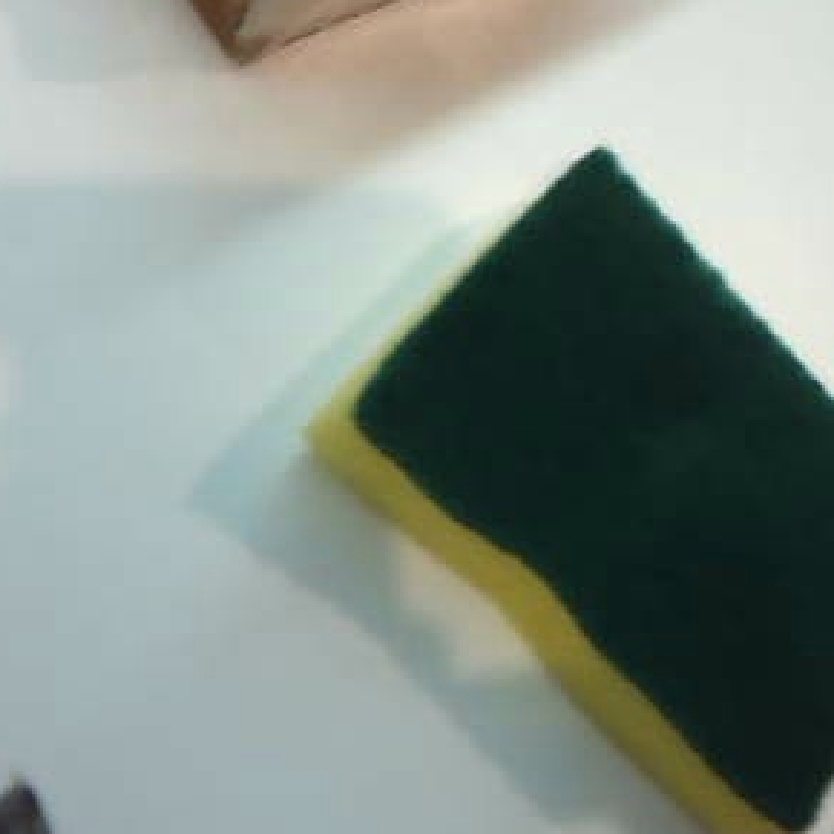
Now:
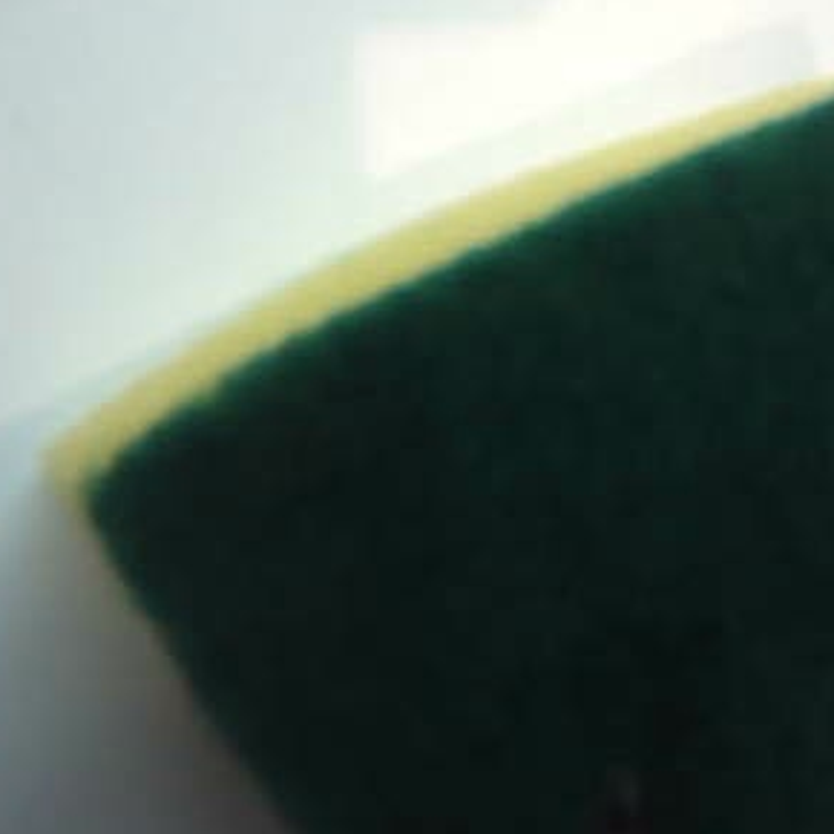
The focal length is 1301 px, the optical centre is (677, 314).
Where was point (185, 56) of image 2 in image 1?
[469, 196]
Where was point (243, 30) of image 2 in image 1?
[489, 187]
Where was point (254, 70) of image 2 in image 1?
[494, 202]
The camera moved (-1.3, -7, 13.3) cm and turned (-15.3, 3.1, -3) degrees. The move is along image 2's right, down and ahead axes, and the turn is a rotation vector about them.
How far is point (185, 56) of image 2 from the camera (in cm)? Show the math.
Same point in image 1: (469, 196)
Lens distortion: small
Without the rotation = (469, 196) rotated by (15.3, -3.1, 3) degrees = (396, -189)
Shift in y = -189 − 56 = -245 px
Pixels from centre = -189 − 314 = -503 px
Depth = (focal length × move down − pixels from centre × move ahead) ÷ shift = (1301 × (-7) − (-503) × 13.3) ÷ (-245) = (-9107 − (-6689.9)) ÷ (-245) = -2417.1 ÷ (-245) = 9.9 cm
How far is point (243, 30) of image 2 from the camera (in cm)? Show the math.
Same point in image 1: (489, 187)
Lens distortion: small
Without the rotation = (489, 187) rotated by (15.3, -3.1, 3) degrees = (418, -198)
Shift in y = -198 − 30 = -228 px
Pixels from centre = -198 − 314 = -512 px
Depth = (focal length × move down − pixels from centre × move ahead) ÷ shift = (1301 × (-7) − (-512) × 13.3) ÷ (-228) = (-9107 − (-6809.6)) ÷ (-228) = -2297.4 ÷ (-228) = 10.1 cm
